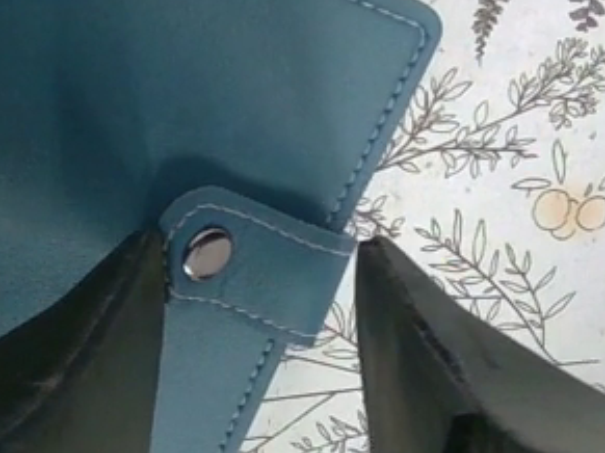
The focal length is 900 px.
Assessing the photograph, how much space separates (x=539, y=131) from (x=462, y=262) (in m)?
0.031

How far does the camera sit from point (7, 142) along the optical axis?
136mm

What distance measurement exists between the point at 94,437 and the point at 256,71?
0.220ft

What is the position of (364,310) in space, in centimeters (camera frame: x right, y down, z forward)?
(1.0, 1.3, 14.7)

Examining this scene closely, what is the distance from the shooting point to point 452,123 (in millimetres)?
176

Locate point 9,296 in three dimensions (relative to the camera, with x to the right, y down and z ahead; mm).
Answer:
(-48, 11, 147)

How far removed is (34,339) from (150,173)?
0.050 m

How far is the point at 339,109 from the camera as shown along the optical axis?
0.147 meters

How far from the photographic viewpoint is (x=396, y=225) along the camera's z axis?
0.181 m

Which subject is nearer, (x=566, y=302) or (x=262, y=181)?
(x=262, y=181)

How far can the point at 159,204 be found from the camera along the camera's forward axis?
146mm

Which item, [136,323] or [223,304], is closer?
[136,323]

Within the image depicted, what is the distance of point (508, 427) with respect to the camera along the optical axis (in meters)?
0.073

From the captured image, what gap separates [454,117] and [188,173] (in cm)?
5.8

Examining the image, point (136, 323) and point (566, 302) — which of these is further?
point (566, 302)

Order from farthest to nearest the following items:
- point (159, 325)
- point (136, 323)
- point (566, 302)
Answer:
point (566, 302) → point (159, 325) → point (136, 323)

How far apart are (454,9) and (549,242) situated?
5.8 centimetres

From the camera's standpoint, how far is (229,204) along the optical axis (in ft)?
0.476

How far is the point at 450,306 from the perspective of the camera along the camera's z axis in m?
0.112

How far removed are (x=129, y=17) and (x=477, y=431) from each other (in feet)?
0.278

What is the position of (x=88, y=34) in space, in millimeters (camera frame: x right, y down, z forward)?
(-32, -29, 131)

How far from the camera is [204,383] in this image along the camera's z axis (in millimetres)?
162

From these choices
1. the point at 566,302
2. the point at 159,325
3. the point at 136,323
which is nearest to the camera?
the point at 136,323
